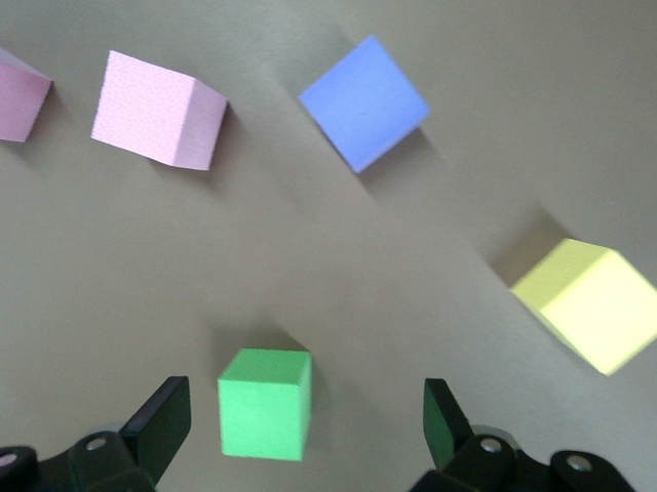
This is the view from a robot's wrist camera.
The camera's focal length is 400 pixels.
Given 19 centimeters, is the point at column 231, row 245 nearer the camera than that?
nope

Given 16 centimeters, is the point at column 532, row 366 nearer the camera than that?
nope

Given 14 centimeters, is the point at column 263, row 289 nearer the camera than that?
nope

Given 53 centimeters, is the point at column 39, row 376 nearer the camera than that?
yep

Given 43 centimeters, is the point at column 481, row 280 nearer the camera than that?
yep

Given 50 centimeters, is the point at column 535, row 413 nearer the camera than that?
yep

